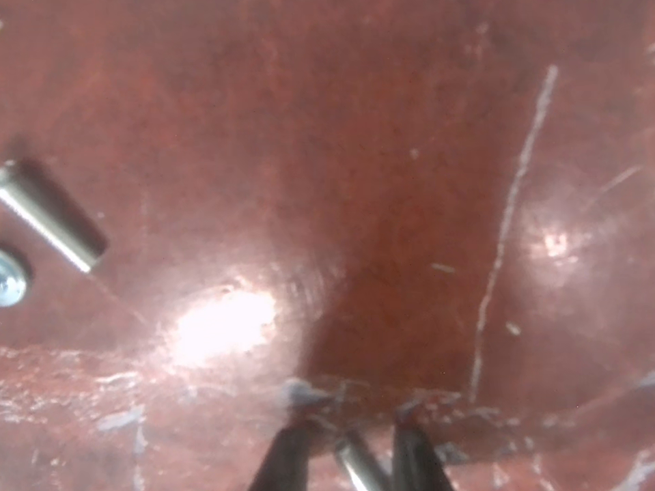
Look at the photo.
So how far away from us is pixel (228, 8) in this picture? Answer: approximately 6.9 centimetres
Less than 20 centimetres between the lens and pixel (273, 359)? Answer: yes
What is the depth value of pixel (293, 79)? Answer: approximately 7.2 centimetres
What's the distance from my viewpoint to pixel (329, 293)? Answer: approximately 8.8 centimetres
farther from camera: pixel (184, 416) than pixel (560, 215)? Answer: yes
